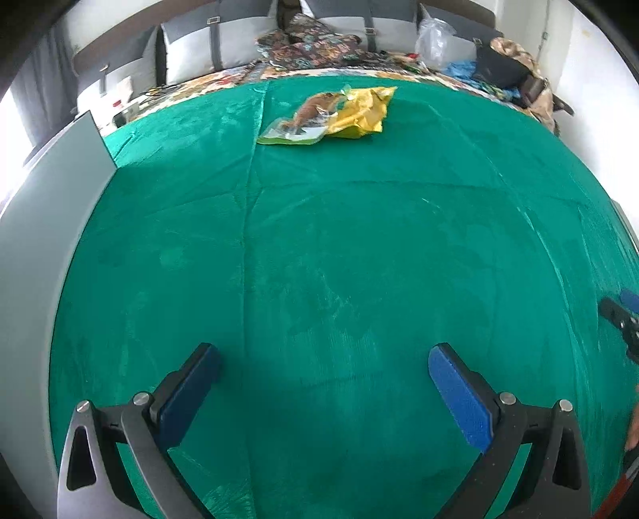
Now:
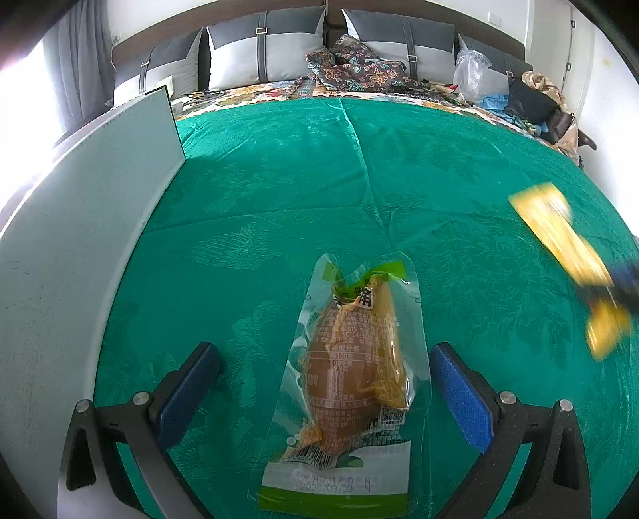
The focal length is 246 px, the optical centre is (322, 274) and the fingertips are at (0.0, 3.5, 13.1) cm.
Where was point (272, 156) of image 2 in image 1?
[179, 154]
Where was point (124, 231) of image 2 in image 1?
[63, 245]
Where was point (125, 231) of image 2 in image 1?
[63, 245]
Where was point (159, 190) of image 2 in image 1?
[91, 202]
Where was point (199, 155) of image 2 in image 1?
[127, 163]
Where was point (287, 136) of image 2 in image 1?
[201, 130]
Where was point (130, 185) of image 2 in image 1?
[65, 206]
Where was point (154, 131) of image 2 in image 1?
[84, 152]
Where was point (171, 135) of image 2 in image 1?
[100, 151]
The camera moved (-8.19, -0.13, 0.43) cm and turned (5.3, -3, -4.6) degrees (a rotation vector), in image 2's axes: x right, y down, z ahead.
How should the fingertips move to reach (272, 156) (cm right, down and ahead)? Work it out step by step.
In image 1: (179, 154)
Lens distortion: too large to triangulate
Depth ≈ 22.3 cm
Right of the camera ≈ -5.1 cm
Down from the camera ≈ -11.8 cm
Offset = (right, down, depth) - fingertips = (-5.1, -11.8, 22.3) - (0.0, 3.5, 13.1) = (-5.1, -15.3, 9.2) cm
Between the fingers? no
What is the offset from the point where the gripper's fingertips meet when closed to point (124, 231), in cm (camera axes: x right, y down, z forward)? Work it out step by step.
In image 1: (63, 245)
Lens distortion: too large to triangulate
Depth ≈ 14.0 cm
Right of the camera ≈ -15.1 cm
Down from the camera ≈ -3.3 cm
Offset = (right, down, depth) - fingertips = (-15.1, -3.3, 14.0) - (0.0, 3.5, 13.1) = (-15.1, -6.8, 0.9) cm
Between the fingers? no
